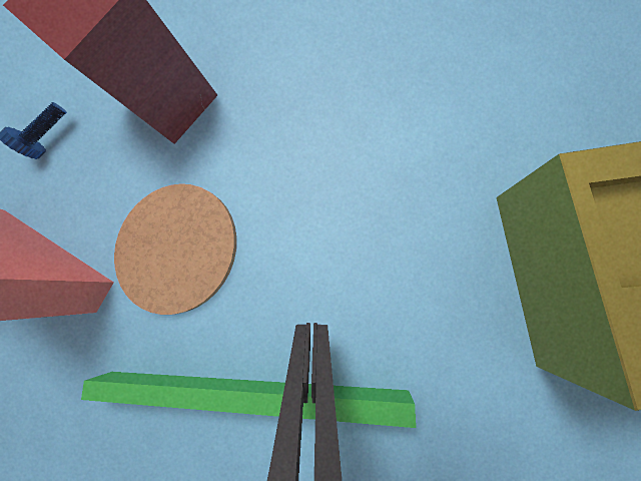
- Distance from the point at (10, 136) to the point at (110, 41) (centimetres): 13 cm
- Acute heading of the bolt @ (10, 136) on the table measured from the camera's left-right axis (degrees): 45°
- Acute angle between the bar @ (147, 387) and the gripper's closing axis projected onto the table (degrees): 0°
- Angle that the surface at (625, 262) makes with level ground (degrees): 0°
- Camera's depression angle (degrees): 76°
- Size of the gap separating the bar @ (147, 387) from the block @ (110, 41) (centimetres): 15 cm
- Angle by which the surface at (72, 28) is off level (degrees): 0°
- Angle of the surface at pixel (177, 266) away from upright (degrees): 90°
